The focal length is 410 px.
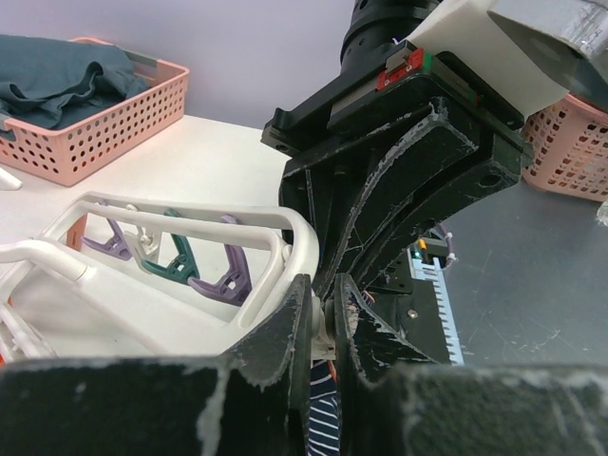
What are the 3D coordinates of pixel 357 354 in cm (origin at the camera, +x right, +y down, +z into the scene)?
(1.0, 2.4, 7.6)

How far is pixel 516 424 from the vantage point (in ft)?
0.099

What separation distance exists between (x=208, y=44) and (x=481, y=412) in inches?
30.72

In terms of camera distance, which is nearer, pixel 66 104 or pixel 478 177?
pixel 478 177

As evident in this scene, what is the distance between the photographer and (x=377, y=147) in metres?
0.155

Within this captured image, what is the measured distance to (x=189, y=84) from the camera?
76.4cm

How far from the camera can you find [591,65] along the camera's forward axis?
0.090 metres

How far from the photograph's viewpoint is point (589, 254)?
0.614 m

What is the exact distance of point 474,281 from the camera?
0.526 meters

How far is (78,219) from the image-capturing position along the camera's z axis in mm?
393

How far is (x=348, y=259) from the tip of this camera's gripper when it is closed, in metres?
0.023

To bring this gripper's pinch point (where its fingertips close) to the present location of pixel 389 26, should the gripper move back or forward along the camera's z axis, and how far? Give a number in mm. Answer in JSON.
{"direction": "forward", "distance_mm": 26}

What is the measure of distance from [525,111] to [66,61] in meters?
0.661

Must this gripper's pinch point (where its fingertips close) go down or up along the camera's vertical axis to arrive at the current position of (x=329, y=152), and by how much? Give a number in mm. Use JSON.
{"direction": "up", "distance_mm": 51}

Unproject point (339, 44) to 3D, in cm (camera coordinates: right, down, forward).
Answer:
(6.1, -31.1, 69.2)

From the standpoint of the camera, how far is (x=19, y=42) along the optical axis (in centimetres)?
58.7

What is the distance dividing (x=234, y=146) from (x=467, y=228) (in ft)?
1.315

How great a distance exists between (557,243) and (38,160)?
744mm

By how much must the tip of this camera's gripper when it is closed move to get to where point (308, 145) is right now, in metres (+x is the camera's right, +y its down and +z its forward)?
(-0.005, -0.058, 0.047)

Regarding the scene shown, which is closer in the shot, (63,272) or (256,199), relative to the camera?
(63,272)

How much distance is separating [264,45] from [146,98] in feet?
0.727

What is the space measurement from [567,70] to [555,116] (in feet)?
2.270

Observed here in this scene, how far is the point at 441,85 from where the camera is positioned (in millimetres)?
126

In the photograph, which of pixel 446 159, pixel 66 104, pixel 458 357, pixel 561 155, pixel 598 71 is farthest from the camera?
pixel 561 155

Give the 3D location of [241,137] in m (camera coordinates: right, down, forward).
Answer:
(-0.107, -0.158, 0.724)

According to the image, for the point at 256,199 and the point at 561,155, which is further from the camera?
the point at 561,155

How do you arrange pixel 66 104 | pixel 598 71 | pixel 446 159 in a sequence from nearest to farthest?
pixel 598 71 < pixel 446 159 < pixel 66 104
